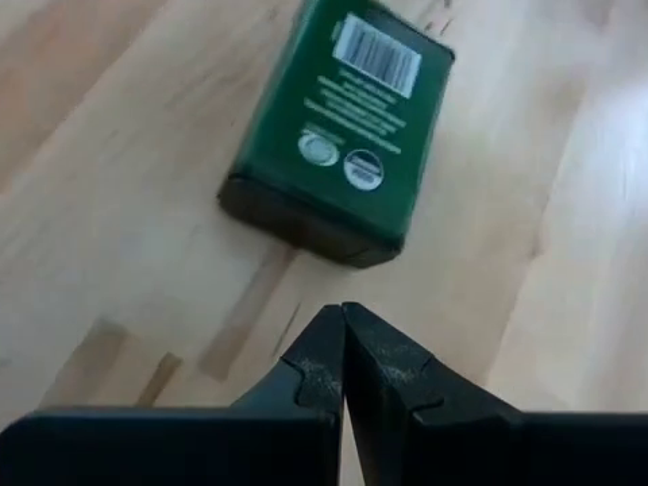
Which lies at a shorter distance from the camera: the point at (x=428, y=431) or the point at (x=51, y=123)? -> point at (x=428, y=431)
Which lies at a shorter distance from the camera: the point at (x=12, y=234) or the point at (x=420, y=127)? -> point at (x=12, y=234)
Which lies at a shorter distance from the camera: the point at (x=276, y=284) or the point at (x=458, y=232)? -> point at (x=276, y=284)
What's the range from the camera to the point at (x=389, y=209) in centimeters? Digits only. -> 13.4
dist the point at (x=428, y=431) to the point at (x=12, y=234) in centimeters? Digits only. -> 12.5
